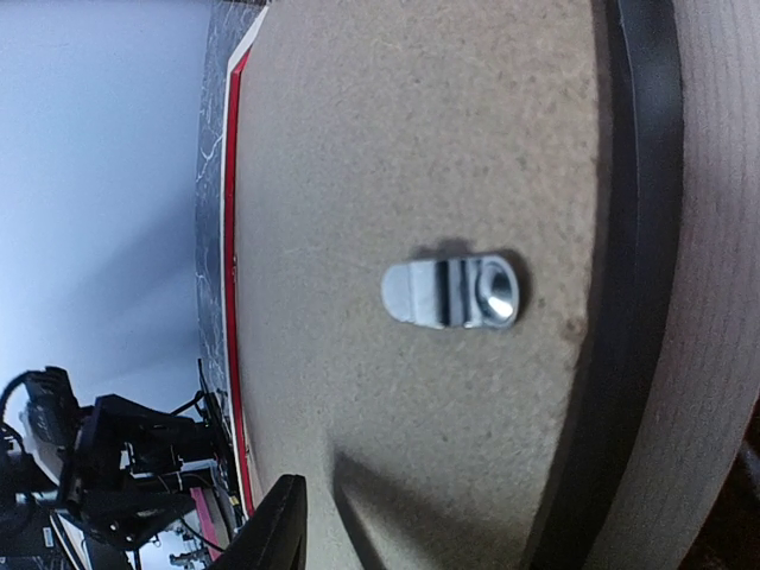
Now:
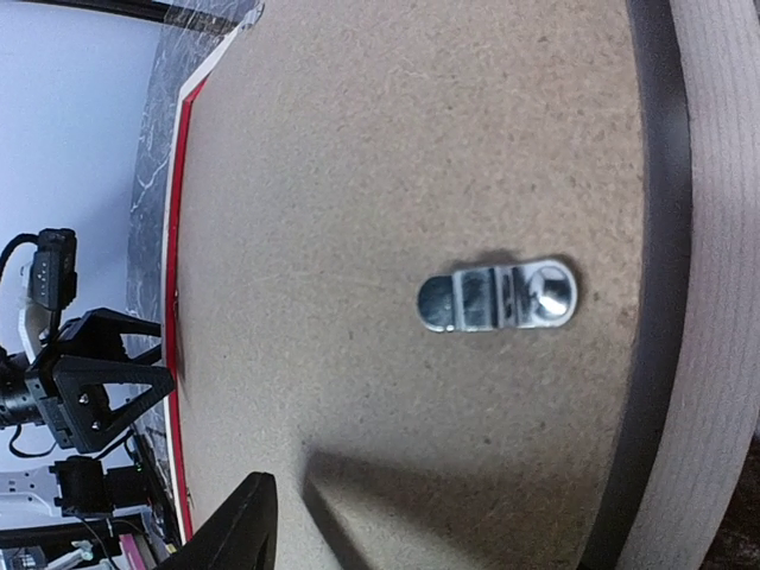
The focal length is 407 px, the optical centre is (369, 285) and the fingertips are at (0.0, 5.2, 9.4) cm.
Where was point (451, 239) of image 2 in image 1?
[418, 224]
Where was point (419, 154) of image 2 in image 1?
[394, 132]
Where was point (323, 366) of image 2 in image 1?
[330, 341]
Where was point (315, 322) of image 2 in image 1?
[324, 297]
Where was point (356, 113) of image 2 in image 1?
[349, 88]
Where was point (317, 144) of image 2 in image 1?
[323, 120]
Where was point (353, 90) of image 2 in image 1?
[346, 64]
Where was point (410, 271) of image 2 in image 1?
[387, 254]
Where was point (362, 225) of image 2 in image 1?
[354, 204]
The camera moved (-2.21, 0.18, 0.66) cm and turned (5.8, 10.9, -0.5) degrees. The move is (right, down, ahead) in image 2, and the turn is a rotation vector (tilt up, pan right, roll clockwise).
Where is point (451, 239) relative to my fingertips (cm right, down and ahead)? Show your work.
Same point in image 1: (418, 224)
Lens distortion: small
Corrected for the turn = (418, 224) rotated by (-5.8, -10.9, 0.5) degrees = (340, 266)
Parallax in x = 340 - 451 = -111 px
Pixels from centre = 340 - 369 = -29 px
Depth = (focal length * move right - pixels from centre * move ahead) / parallax = (407 * (-2.21) - (-29) * 0.66) / (-111) = (-899.47 - (-19.14)) / (-111) = -880.33 / (-111) = 7.9 cm
Right of the camera = (x - centre x) * depth / focal length = (451 - 369) * 7.9 / 407 = 1.6 cm
Down from the camera = (y - centre y) * depth / focal length = (239 - 285) * 7.9 / 407 = -0.9 cm
From the fingertips = (right, down, depth) - fingertips = (1.6, -0.9, 7.9) - (0.0, 5.2, 9.4) = (1.6, -6.1, -1.5) cm
Between the fingers? no
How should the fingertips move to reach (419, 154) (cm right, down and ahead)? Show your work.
Same point in image 1: (394, 132)
Lens distortion: small
Corrected for the turn = (394, 132) rotated by (-5.8, -10.9, 0.5) degrees = (318, 177)
Parallax in x = 318 - 419 = -101 px
Pixels from centre = 318 - 369 = -51 px
Depth = (focal length * move right - pixels from centre * move ahead) / parallax = (407 * (-2.21) - (-51) * 0.66) / (-101) = (-899.47 - (-33.66)) / (-101) = -865.81 / (-101) = 8.6 cm
Right of the camera ≈ 1.1 cm
Down from the camera ≈ -2.9 cm
From the fingertips = (right, down, depth) - fingertips = (1.1, -2.9, 8.6) - (0.0, 5.2, 9.4) = (1.1, -8.1, -0.8) cm
Between the fingers? no
